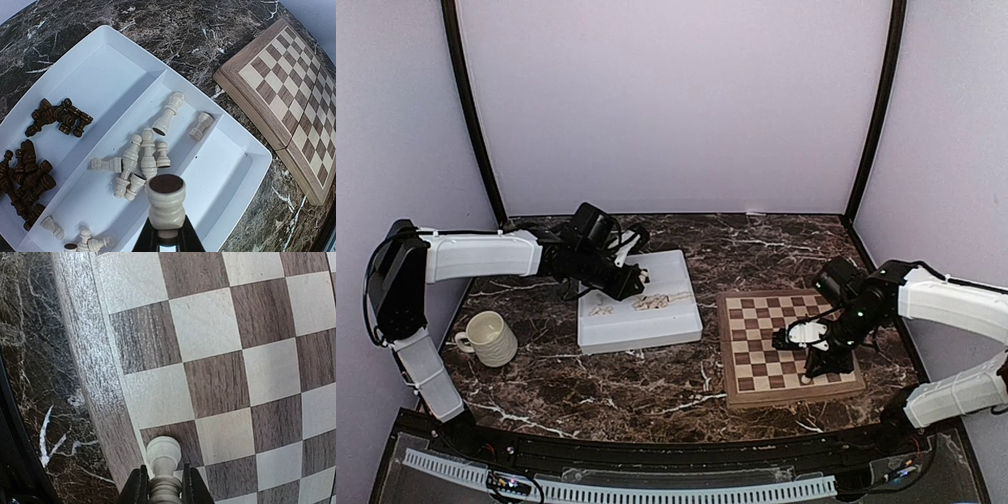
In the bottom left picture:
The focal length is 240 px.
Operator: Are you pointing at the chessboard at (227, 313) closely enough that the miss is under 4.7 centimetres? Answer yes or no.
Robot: No.
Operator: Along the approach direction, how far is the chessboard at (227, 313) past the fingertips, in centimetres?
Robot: 4.6
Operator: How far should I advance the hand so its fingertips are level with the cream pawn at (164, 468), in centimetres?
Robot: 0.7
